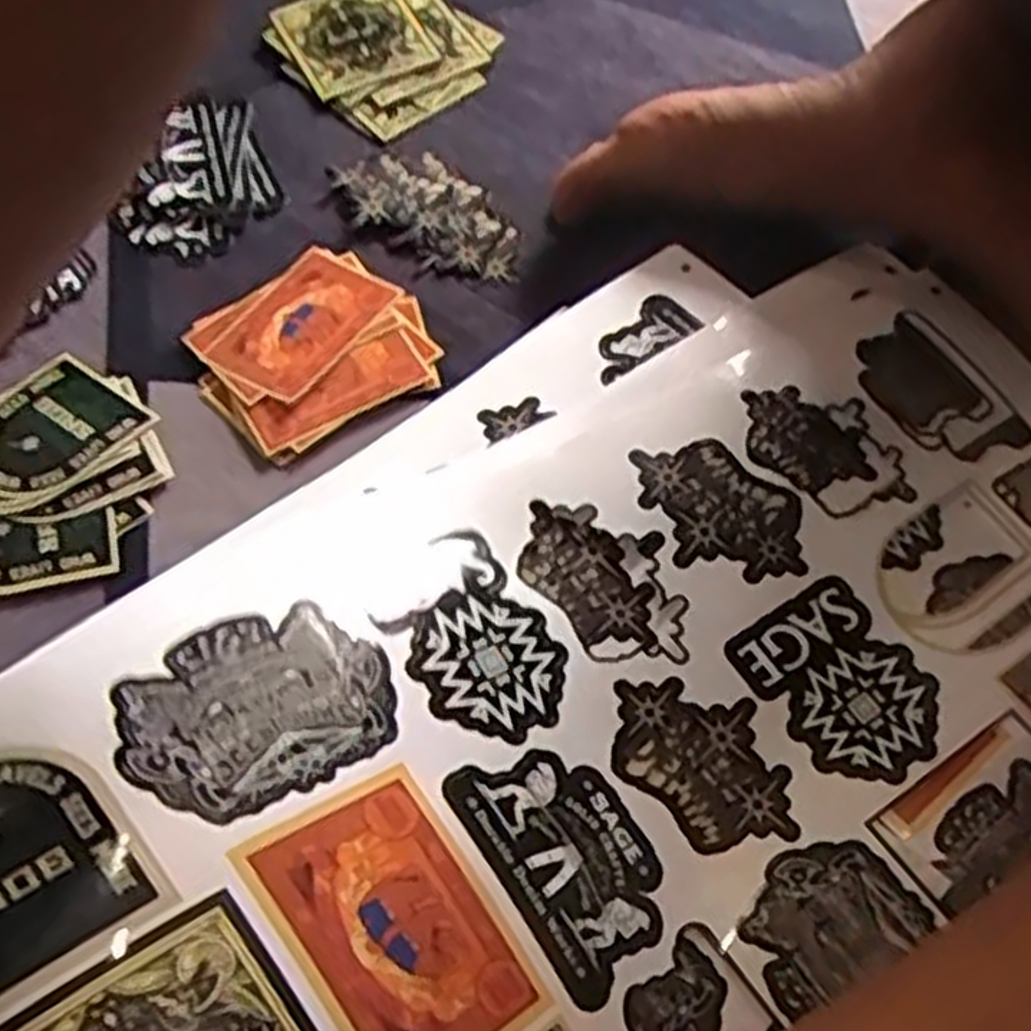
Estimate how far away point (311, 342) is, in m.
0.465
